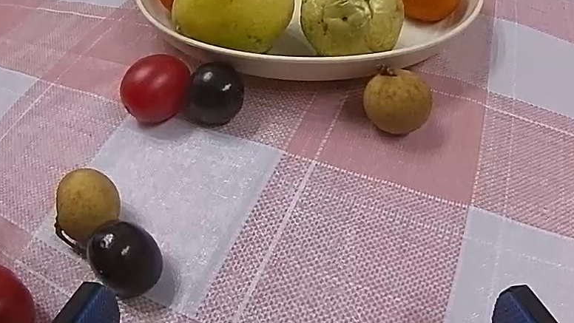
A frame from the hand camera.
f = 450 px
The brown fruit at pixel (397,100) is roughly 1.1 inches across.
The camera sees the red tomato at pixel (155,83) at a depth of 7.0 inches.
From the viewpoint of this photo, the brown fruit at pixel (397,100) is 6.8 inches away.
